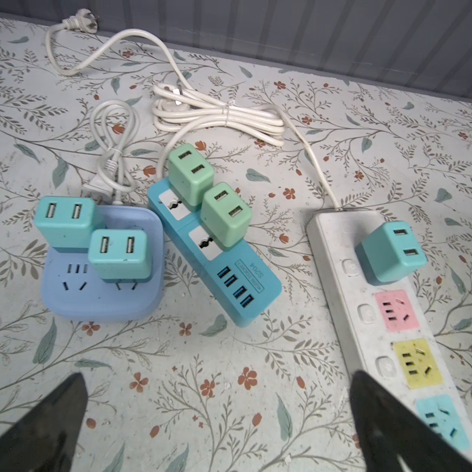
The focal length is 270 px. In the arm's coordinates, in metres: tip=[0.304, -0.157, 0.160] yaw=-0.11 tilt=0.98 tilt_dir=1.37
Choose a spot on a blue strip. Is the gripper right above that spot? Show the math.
Blue strip: pixel (231, 278)
Going straight down, the gripper lands at: (192, 391)
Error right in the image ~ 0.031 m
Error up in the image ~ 0.085 m
Image right, in the arm's axes = (cos(yaw), sin(yaw)) = (cos(-0.11), sin(-0.11)) = (0.994, -0.110)
Image up, in the arm's axes = (-sin(yaw), cos(yaw)) = (0.110, 0.994)
Move = error right * image right + error up * image up = 0.031 * (0.994, -0.110) + 0.085 * (0.110, 0.994) = (0.040, 0.081) m
Goal = tip + move = (0.304, -0.157) + (0.040, 0.081) = (0.344, -0.076) m
Distance to move = sqrt(0.040**2 + 0.081**2) = 0.090 m
Lined up (within 0.02 m)? 0.090 >= 0.02, so no
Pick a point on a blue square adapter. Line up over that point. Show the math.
Blue square adapter: pixel (102, 301)
Going straight down, the gripper lands at: (192, 391)
Error right in the image ~ -0.078 m
Error up in the image ~ 0.061 m
Image right, in the arm's axes = (cos(yaw), sin(yaw)) = (cos(-0.11), sin(-0.11)) = (0.994, -0.110)
Image up, in the arm's axes = (-sin(yaw), cos(yaw)) = (0.110, 0.994)
Move = error right * image right + error up * image up = -0.078 * (0.994, -0.110) + 0.061 * (0.110, 0.994) = (-0.071, 0.069) m
Goal = tip + move = (0.304, -0.157) + (-0.071, 0.069) = (0.233, -0.088) m
Distance to move = sqrt((-0.071)**2 + 0.069**2) = 0.099 m
Already lined up (within 0.02 m)? 0.099 >= 0.02, so no
